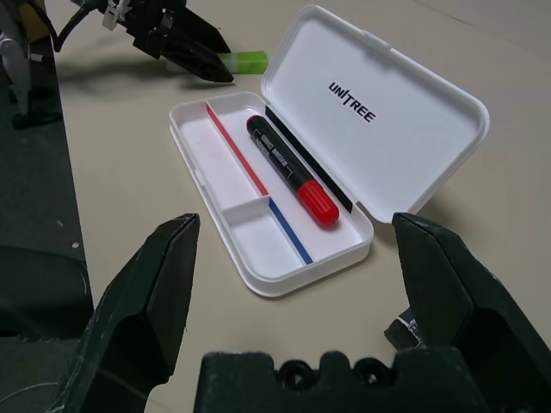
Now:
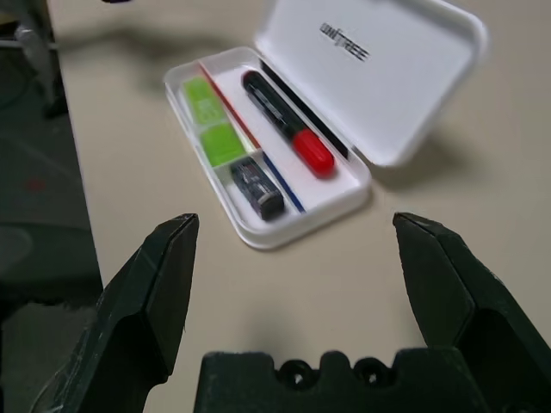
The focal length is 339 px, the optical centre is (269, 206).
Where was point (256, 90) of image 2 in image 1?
[262, 136]
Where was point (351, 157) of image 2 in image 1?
[355, 212]
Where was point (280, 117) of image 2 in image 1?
[286, 165]
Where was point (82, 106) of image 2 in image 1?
[81, 130]
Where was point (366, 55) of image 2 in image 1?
[373, 118]
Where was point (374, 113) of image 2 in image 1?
[379, 172]
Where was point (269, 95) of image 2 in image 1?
[275, 142]
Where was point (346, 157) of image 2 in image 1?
[350, 211]
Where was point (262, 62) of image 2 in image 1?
[268, 109]
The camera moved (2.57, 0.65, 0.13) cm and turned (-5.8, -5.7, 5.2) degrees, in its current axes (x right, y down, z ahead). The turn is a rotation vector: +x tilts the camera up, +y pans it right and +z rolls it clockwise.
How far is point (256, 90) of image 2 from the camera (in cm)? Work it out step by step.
Same point in image 1: (262, 136)
Lens distortion: small
Corrected for the turn = (262, 136) rotated by (5.8, 5.7, -5.2) degrees = (288, 99)
Shift in x = 288 - 256 = 32 px
Pixels from centre = 288 - 269 = 19 px
Depth = (focal length × move right - pixels from centre × move ahead) / shift = (339 × 2.57 - 19 × 0.13) / 32 = (871.23 - 2.47) / 32 = 868.76 / 32 = 27.1 cm
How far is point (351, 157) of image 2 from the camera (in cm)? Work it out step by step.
Same point in image 1: (355, 212)
Lens distortion: small
Corrected for the turn = (355, 212) rotated by (5.8, 5.7, -5.2) degrees = (391, 168)
Shift in x = 391 - 351 = 40 px
Pixels from centre = 391 - 269 = 122 px
Depth = (focal length × move right - pixels from centre × move ahead) / shift = (339 × 2.57 - 122 × 0.13) / 40 = (871.23 - 15.86) / 40 = 855.37 / 40 = 21.4 cm
